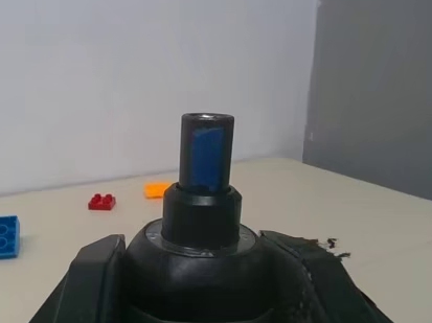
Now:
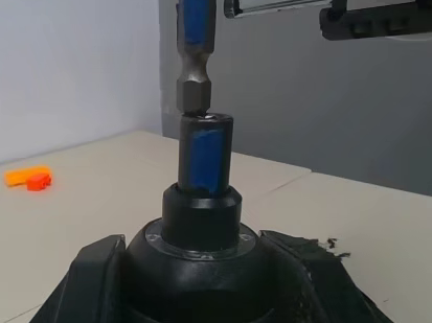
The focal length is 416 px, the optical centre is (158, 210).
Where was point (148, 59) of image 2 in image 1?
[297, 83]
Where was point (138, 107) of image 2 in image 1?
[281, 131]
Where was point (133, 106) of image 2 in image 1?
[275, 130]
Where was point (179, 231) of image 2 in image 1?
on the gripper
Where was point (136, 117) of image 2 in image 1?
[277, 142]
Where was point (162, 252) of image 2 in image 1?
on the gripper
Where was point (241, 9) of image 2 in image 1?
moved
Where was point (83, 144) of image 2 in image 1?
hidden
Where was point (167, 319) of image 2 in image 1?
on the gripper
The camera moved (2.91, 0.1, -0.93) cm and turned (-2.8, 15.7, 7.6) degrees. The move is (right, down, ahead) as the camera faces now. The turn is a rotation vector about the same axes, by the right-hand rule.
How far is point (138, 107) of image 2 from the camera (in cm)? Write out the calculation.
In image 1: (281, 131)
Lens distortion: small
Without the rotation = (281, 131) rotated by (2.8, -15.7, -7.6) degrees = (152, 105)
Shift in x = 152 - 138 = 14 px
Pixels from centre = 152 - 158 = -6 px
Depth = (focal length * move right - pixels from centre * move ahead) / shift = (416 * 2.91 - (-6) * (-0.93)) / 14 = (1210.56 - 5.58) / 14 = 1204.98 / 14 = 86.1 cm
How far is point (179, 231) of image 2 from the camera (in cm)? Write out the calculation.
In image 1: it moves with the camera, so can't triangulate
Depth ≈ 8.2 cm
